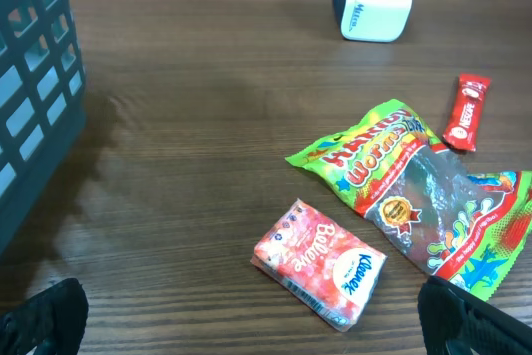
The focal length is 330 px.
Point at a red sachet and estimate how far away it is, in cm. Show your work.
Position in the image: (459, 135)
Edges: (453, 109), (480, 115)
Apparent size = sqrt((480 - 453)^2 + (115 - 109)^2) = 28 px
Real size ≈ 2.9 cm
Depth = focal length * real size / apparent size = 330 * 2.9 / 28 = 34.2 cm
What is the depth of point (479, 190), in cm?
23.6
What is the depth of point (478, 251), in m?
0.220
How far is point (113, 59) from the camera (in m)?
0.376
